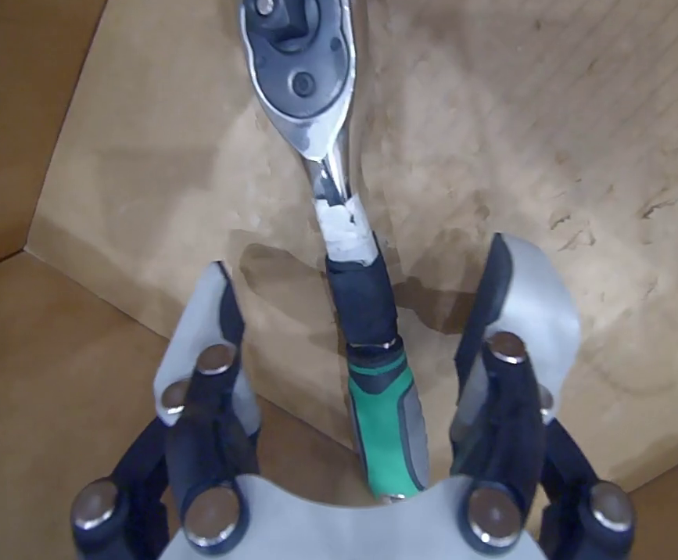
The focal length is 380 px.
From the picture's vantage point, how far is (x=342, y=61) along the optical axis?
0.085 m

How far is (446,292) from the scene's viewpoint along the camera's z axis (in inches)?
5.37

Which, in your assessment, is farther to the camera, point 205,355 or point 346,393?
point 346,393

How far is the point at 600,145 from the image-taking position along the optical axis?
0.336ft

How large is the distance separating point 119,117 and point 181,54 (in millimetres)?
32

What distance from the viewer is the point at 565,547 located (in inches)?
2.70

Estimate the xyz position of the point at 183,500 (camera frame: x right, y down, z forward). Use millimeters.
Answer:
(-26, 36, 68)

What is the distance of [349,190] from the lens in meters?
0.107

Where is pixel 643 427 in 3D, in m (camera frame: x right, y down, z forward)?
(0.128, 0.064, 0.153)

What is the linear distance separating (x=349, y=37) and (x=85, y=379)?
14.1 centimetres

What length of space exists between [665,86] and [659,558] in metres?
0.172

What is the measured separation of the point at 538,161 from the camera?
10.8cm

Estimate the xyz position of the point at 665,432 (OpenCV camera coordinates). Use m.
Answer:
(0.139, 0.067, 0.153)

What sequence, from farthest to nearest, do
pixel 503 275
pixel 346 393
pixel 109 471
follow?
1. pixel 346 393
2. pixel 109 471
3. pixel 503 275

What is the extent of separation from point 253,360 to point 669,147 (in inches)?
6.64

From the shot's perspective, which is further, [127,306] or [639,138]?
[127,306]

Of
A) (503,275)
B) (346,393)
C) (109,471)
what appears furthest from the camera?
(346,393)

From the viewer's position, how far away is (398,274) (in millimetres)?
136

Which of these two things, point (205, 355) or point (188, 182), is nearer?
point (205, 355)

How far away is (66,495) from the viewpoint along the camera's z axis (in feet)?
0.381

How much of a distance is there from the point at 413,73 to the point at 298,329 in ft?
0.339

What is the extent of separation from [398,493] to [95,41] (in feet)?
0.645

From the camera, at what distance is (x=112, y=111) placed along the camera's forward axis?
0.126 m
